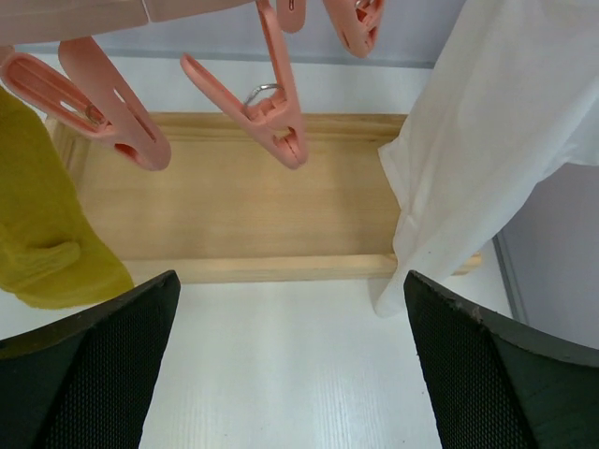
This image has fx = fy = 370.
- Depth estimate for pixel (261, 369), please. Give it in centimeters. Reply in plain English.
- The camera is separated from pixel (261, 369) by 43 cm.
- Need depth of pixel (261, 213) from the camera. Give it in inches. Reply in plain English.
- Pixel (261, 213) lies at roughly 20 in from the camera.
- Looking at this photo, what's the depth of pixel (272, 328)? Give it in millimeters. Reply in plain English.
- The distance between the lens and pixel (272, 328) is 454 mm.
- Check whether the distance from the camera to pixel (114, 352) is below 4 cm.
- no
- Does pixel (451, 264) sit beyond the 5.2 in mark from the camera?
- yes
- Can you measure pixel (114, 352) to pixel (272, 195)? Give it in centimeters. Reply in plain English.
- Pixel (114, 352) and pixel (272, 195) sit about 44 cm from each other.
